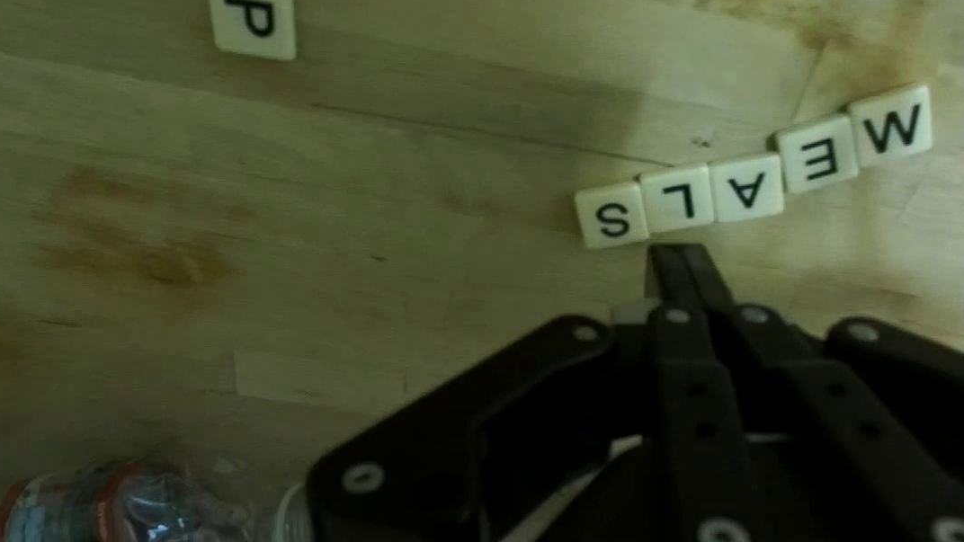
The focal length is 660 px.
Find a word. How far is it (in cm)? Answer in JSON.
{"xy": [718, 192], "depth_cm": 18.1}
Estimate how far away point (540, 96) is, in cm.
17.1
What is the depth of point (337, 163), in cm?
18.3
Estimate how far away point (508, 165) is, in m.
0.182
